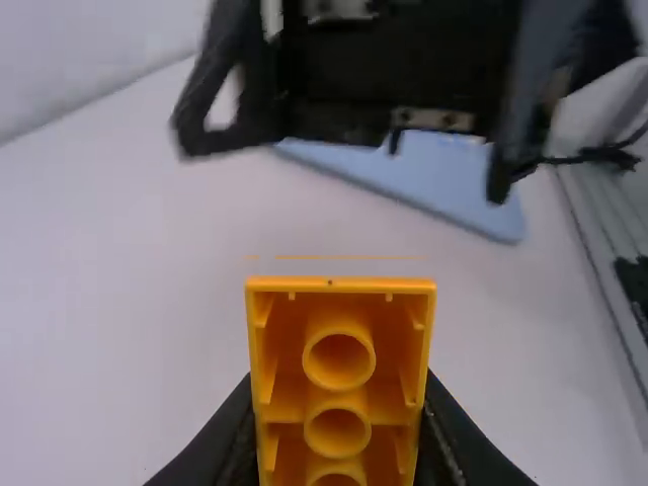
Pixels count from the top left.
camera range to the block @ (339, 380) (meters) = 0.071
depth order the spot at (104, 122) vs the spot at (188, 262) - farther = spot at (104, 122)
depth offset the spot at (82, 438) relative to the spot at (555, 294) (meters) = -0.240
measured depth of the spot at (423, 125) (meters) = 0.181
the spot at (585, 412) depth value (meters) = 0.358
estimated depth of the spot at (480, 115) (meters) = 0.172
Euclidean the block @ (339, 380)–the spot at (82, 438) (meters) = 0.242
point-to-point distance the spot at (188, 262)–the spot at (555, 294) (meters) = 0.419
